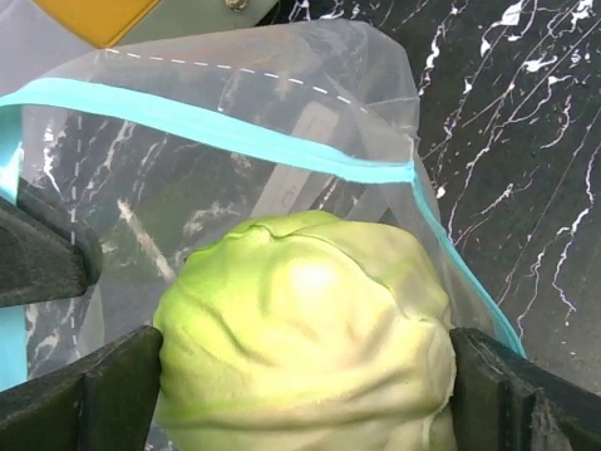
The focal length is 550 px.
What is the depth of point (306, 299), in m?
0.124
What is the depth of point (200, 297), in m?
0.135
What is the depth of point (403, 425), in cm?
12.4
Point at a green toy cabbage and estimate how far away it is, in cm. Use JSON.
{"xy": [301, 317], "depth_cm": 12.3}
